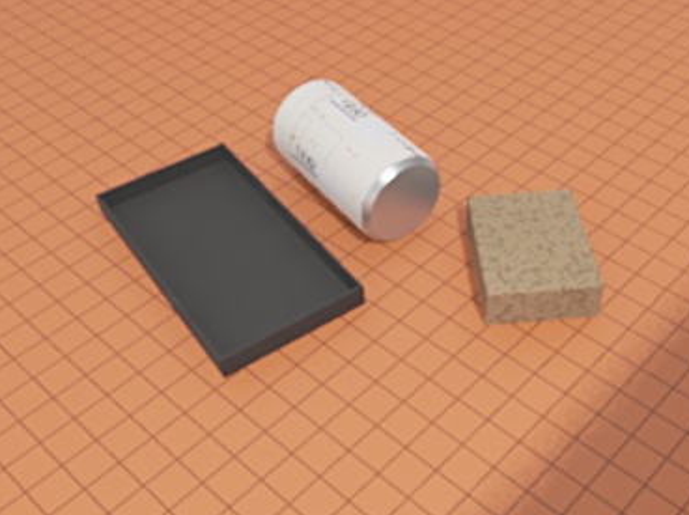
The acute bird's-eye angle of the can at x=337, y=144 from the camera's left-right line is 57 deg.
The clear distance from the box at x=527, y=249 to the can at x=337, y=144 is 0.7 in.
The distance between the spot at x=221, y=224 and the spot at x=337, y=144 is 4.1 in.
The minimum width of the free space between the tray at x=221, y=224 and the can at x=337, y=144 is 1.0 in.
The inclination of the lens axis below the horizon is 44 deg.
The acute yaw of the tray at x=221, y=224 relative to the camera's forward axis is 29 deg.
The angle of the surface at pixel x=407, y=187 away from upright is 0 deg.
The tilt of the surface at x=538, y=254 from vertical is 90 deg.
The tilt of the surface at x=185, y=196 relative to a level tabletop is 0 deg.
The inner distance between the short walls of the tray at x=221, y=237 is 7.3 in.
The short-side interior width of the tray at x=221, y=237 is 3.8 in.
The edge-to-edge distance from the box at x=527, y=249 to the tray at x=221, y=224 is 2.9 in.
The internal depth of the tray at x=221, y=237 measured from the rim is 0.6 in.
